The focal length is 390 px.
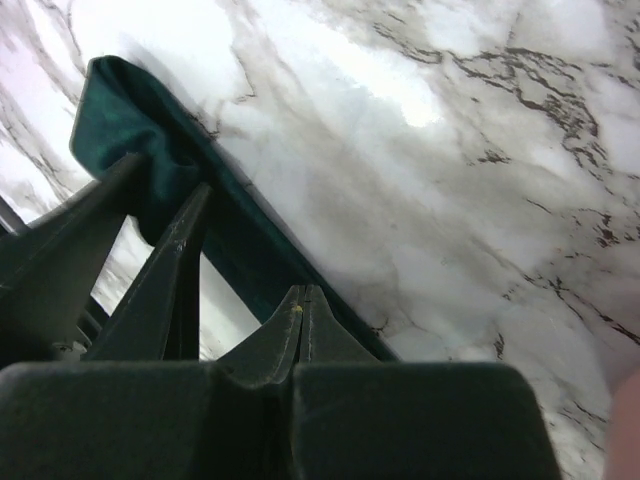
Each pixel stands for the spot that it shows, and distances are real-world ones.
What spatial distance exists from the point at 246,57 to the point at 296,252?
75mm

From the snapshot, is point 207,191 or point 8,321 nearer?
point 8,321

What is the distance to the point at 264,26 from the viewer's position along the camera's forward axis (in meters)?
0.125

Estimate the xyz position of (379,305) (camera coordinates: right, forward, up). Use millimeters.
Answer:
(22, 151, -24)

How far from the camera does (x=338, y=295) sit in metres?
0.161

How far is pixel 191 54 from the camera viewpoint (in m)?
0.147

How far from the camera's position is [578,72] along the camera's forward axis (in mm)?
88

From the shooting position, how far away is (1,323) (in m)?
0.102

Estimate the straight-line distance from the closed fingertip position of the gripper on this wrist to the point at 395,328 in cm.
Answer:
3.7

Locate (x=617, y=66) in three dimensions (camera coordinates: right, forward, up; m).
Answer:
(0.064, 0.084, 0.038)

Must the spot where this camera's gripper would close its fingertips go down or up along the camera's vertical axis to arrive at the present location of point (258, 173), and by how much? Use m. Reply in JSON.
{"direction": "up", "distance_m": 0.047}

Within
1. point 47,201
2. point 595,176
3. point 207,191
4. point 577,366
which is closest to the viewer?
point 595,176

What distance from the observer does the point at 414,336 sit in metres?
0.149

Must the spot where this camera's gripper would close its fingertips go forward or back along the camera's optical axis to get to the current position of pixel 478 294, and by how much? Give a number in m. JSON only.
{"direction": "back", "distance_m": 0.023}

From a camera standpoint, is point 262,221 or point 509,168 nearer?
point 509,168

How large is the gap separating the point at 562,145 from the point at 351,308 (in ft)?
0.311

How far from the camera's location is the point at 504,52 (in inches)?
3.68

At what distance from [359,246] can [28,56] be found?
211mm

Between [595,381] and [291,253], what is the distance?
112 mm

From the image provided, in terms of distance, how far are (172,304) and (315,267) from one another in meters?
0.062

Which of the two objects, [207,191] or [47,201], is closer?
[207,191]

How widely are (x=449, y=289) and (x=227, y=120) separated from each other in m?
0.103

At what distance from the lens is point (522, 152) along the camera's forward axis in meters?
0.101

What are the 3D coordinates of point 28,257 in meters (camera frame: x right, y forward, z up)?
(-0.082, 0.108, -0.004)

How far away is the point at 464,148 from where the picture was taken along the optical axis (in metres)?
0.108

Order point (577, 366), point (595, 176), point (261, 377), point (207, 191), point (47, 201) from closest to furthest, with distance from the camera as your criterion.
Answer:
1. point (261, 377)
2. point (595, 176)
3. point (577, 366)
4. point (207, 191)
5. point (47, 201)

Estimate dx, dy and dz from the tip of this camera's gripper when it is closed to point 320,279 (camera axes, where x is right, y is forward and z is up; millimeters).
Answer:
(5, 12, 4)
